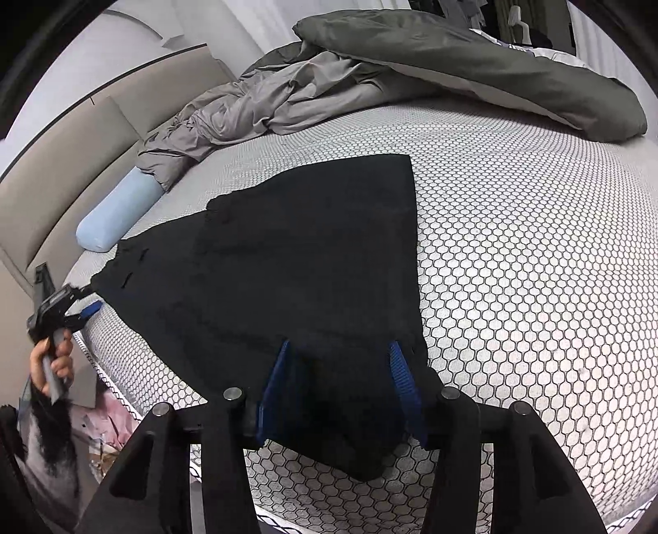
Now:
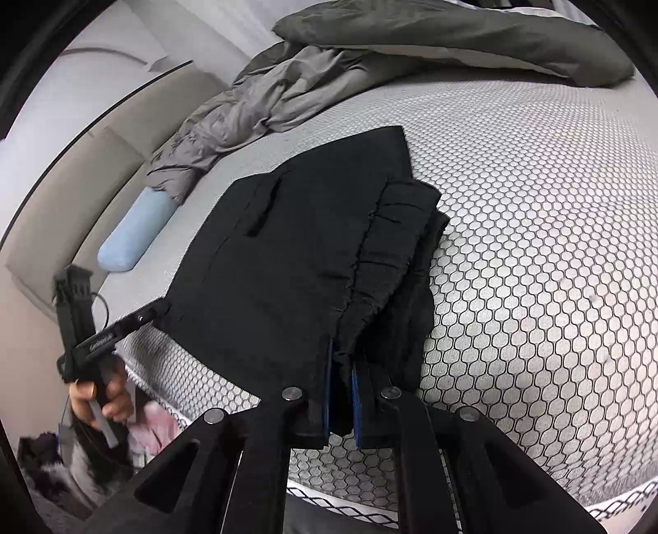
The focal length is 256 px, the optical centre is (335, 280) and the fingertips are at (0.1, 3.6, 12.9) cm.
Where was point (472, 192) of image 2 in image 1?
[473, 237]
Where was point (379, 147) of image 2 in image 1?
[383, 176]
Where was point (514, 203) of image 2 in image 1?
[512, 254]
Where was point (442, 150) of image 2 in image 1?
[450, 190]
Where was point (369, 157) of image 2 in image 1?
[371, 185]
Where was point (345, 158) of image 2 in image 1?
[344, 181]
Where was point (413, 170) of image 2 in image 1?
[418, 206]
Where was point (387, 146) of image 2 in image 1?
[391, 176]
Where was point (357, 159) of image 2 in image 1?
[357, 185]
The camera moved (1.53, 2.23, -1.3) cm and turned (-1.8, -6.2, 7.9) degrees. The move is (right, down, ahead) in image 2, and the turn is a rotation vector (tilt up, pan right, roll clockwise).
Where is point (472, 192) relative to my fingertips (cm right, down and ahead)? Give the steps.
Same point in image 1: (473, 237)
Lens distortion: too large to triangulate
Depth by eye ≈ 18.1 cm
Right of the camera ≈ 11.4 cm
Down from the camera ≈ -7.3 cm
From the fingertips = (right, down, depth) − fingertips = (11.4, -7.3, 18.1) − (0.1, 3.6, 12.9) = (11.3, -10.9, 5.2) cm
Would closing now pinch that exact spot? no
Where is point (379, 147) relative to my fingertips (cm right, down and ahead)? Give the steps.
Same point in image 1: (383, 176)
Lens distortion: too large to triangulate
Depth by eye ≈ 24.7 cm
Right of the camera ≈ 4.7 cm
Down from the camera ≈ -14.4 cm
From the fingertips = (right, down, depth) − fingertips = (4.7, -14.4, 24.7) − (0.1, 3.6, 12.9) = (4.6, -18.0, 11.8) cm
Would closing now pinch that exact spot? no
